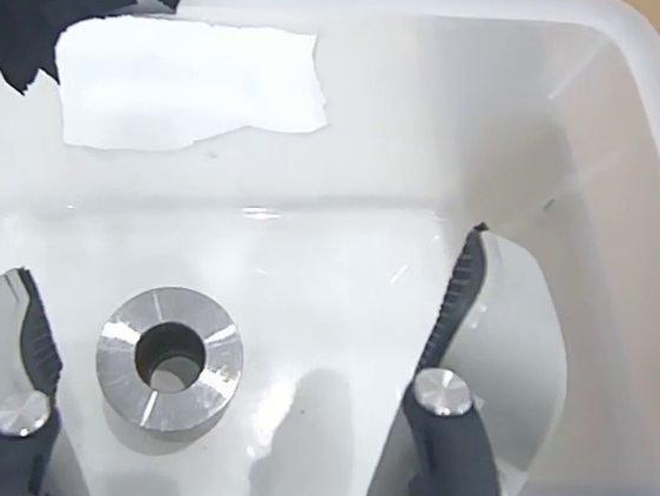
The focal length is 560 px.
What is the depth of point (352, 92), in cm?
16.0
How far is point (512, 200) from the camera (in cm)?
18.3
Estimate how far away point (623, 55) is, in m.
0.134
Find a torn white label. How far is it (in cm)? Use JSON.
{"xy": [146, 85], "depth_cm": 15.5}
